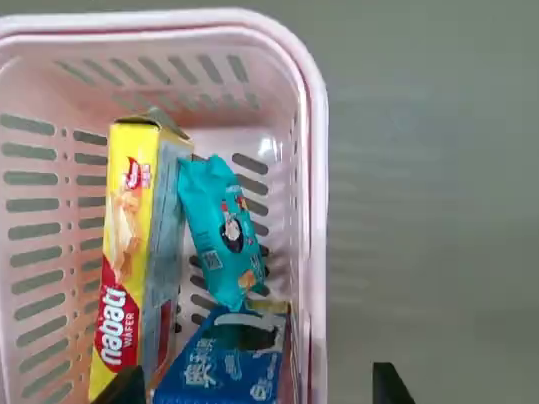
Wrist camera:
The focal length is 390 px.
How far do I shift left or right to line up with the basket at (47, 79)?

left by 13.3 centimeters

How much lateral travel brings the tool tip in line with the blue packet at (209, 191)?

left by 4.9 centimeters

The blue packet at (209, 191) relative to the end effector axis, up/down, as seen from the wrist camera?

up by 6.8 centimeters

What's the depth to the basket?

roughly 23.1 centimeters

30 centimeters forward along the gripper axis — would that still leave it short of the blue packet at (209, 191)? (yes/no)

no

